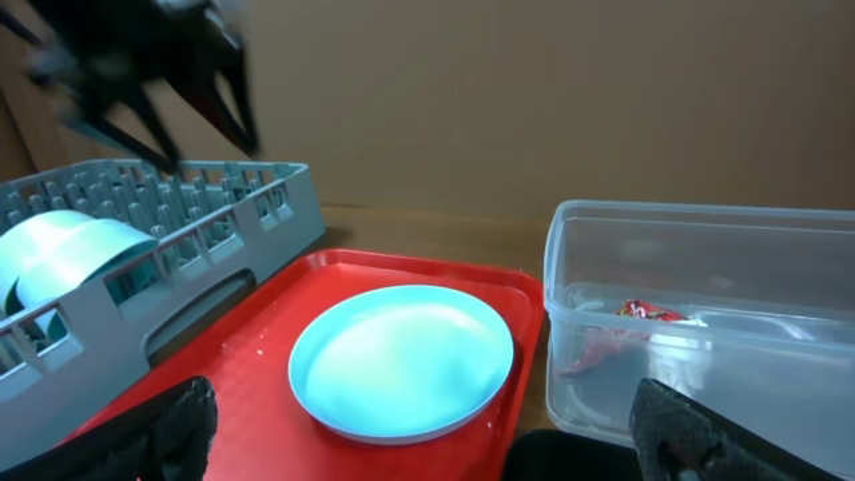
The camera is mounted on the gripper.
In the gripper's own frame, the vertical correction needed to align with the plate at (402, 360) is 17.7 cm down.
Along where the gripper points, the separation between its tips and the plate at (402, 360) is 22.3 cm.
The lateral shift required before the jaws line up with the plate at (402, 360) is 1.9 cm left.
